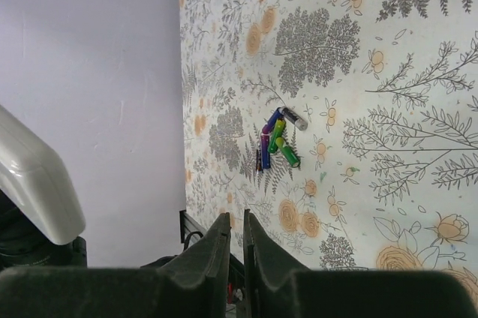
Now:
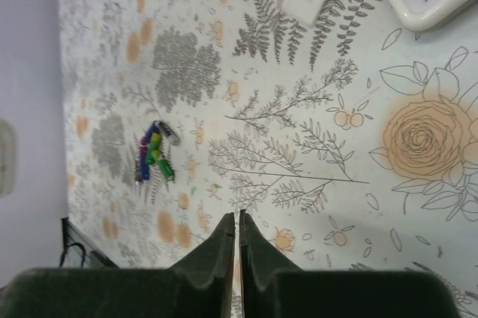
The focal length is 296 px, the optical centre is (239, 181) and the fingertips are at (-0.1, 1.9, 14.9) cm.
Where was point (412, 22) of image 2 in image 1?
out of view
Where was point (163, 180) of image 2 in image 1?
[286, 168]
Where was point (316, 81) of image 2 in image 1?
out of view
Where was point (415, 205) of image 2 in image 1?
out of view
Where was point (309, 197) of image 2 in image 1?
out of view
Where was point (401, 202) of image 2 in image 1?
out of view
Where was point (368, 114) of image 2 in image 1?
out of view
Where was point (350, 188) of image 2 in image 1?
out of view
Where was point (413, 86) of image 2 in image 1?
out of view
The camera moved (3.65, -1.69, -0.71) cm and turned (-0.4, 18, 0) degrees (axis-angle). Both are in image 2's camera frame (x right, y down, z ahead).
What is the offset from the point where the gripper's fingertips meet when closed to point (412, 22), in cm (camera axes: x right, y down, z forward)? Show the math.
Match in image 1: out of view, so can't triangulate
Depth: about 13.3 cm
Right of the camera: about 7.9 cm
Down from the camera: about -7.3 cm
Offset = (right, down, depth) - fingertips = (7.9, -7.3, 13.3) - (-0.1, 1.9, 14.9) = (8.0, -9.2, -1.6) cm
Between the fingers? no
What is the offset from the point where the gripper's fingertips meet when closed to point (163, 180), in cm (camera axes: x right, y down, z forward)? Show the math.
Match in image 1: (286, 168)
Lens distortion: small
With the camera's turn undone = (286, 168) rotated by (0.4, -18, 0) degrees = (192, 166)
Shift in x = 192 - 163 = 29 px
Pixels from centre = 192 - 239 = -47 px
Depth = (focal length * move right - pixels from centre * move ahead) / shift = (296 * 3.65 - (-47) * (-0.71)) / 29 = (1080.4 - 33.37) / 29 = 1047.03 / 29 = 36.1 cm
Right of the camera = (x - centre x) * depth / focal length = (163 - 239) * 36.1 / 296 = -9.3 cm
Down from the camera = (y - centre y) * depth / focal length = (180 - 181) * 36.1 / 296 = -0.1 cm
Offset = (right, down, depth) - fingertips = (-9.3, -0.1, 36.1) - (-0.1, 1.9, 14.9) = (-9.2, -2.0, 21.2) cm
Between the fingers? no
